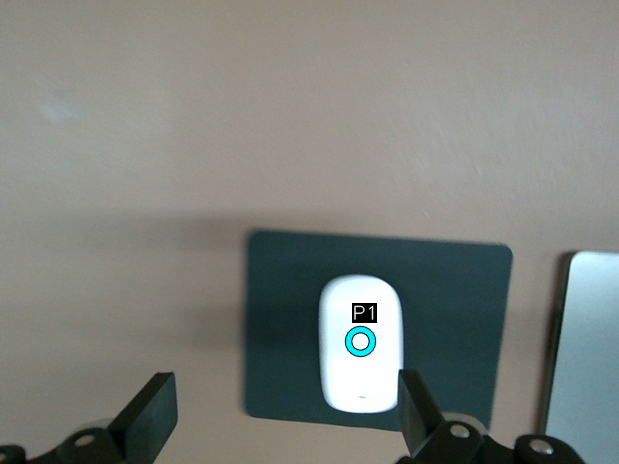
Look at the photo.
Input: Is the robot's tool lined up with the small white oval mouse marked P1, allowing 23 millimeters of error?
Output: No
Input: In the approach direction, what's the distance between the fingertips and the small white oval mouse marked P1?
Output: 111 millimeters from the fingertips.
